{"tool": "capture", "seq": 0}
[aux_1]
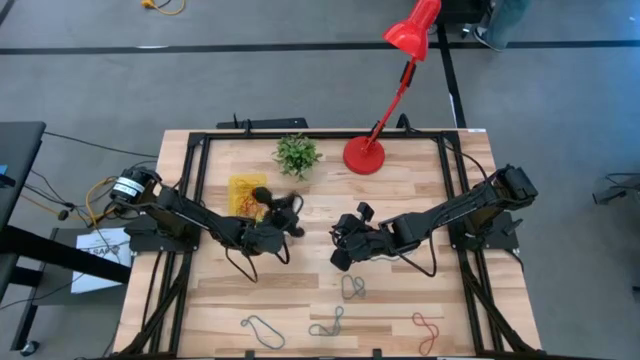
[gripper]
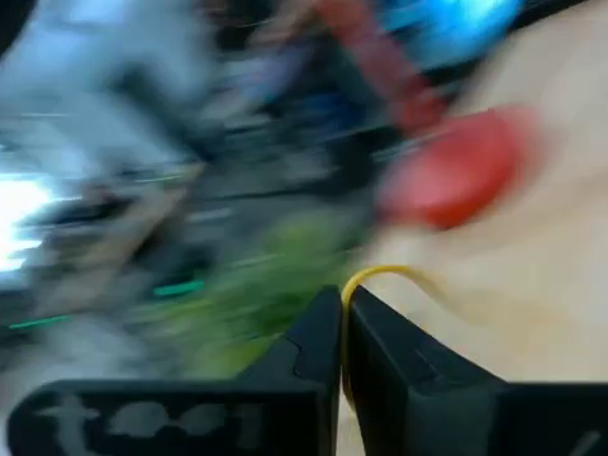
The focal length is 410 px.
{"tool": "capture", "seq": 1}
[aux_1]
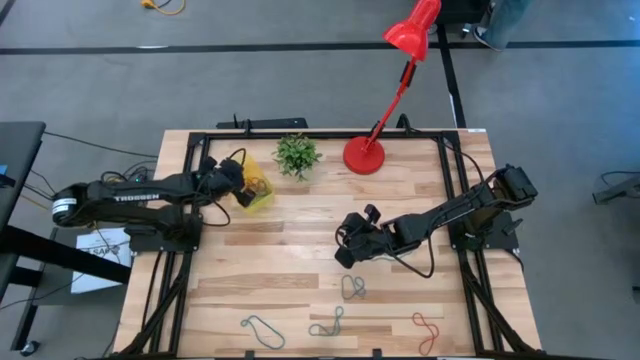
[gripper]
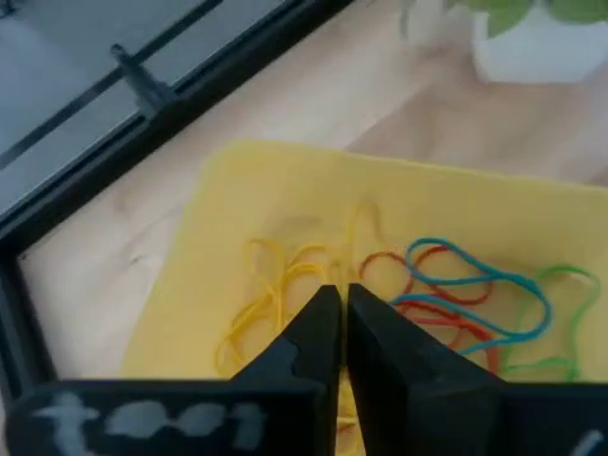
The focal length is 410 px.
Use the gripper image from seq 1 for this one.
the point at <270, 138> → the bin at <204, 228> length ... 0.08 metres
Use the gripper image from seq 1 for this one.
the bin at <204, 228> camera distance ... 0.23 metres
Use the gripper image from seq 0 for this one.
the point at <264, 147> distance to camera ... 2.57 metres
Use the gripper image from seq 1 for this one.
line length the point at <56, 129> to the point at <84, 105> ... 0.16 metres
